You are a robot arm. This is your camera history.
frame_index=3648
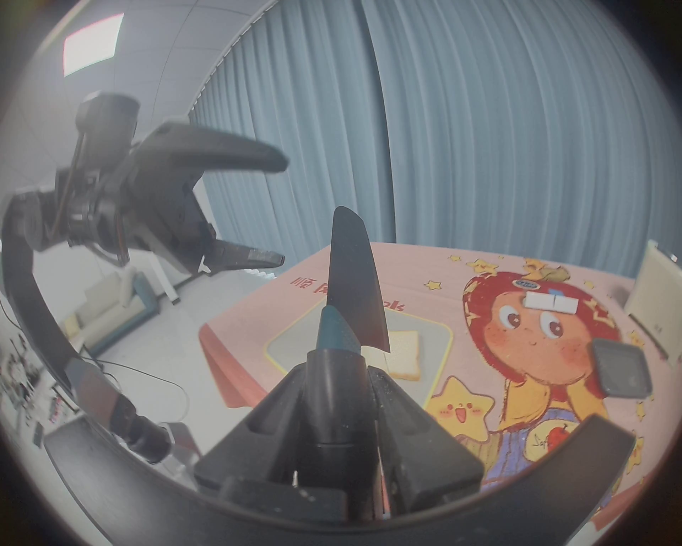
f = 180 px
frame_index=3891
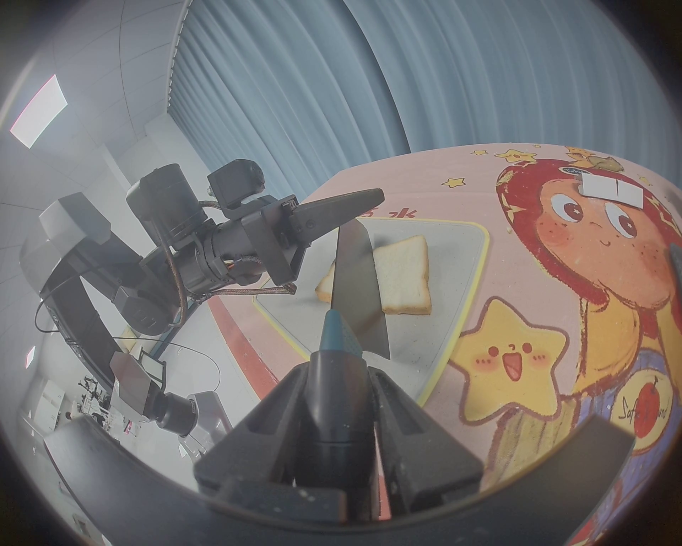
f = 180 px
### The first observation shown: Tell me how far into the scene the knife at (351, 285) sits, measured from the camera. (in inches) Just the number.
4.6

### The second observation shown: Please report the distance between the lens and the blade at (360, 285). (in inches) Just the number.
5.2

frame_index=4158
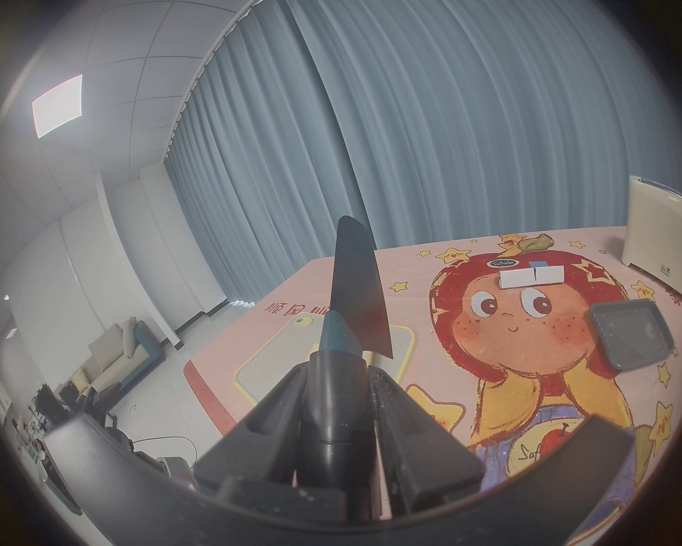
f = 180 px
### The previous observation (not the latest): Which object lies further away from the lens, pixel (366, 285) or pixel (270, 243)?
pixel (366, 285)

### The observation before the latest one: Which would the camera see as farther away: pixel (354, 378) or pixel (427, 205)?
pixel (427, 205)

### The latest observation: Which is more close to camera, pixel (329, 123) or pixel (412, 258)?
pixel (412, 258)

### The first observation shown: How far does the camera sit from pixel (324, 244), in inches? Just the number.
60.8

